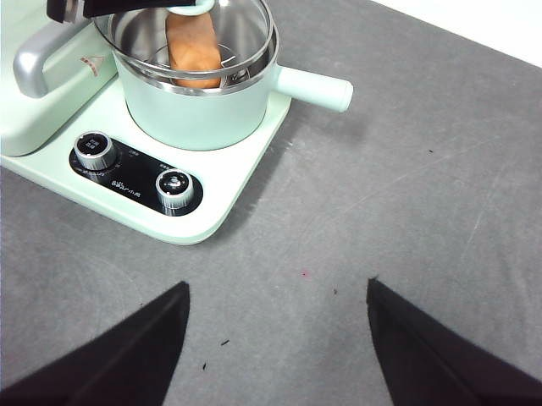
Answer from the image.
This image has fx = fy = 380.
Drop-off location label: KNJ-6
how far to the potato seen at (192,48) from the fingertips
about 30.1 cm

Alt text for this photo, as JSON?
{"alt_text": "A pale green cooker with a matching pot and two knobs on a dark grey surface"}

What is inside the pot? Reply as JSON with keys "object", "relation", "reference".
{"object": "orange-brown item", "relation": "in", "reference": "pot"}

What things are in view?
A pale green pot with an orange-brown item in it, a cooker with two knobs, and a grey surface are in view.

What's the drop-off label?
KNJ-6

